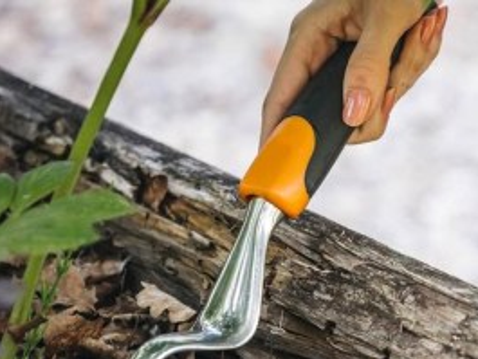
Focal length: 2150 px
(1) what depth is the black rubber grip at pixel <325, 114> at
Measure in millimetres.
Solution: 1304 mm
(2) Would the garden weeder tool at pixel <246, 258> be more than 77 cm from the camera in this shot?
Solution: yes
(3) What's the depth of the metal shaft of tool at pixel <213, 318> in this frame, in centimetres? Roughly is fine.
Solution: 126 cm
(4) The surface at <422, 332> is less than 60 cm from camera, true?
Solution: no
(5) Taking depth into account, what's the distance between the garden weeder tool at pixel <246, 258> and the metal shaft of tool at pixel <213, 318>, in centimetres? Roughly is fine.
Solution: 4 cm
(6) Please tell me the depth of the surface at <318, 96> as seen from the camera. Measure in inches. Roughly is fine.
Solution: 52 in
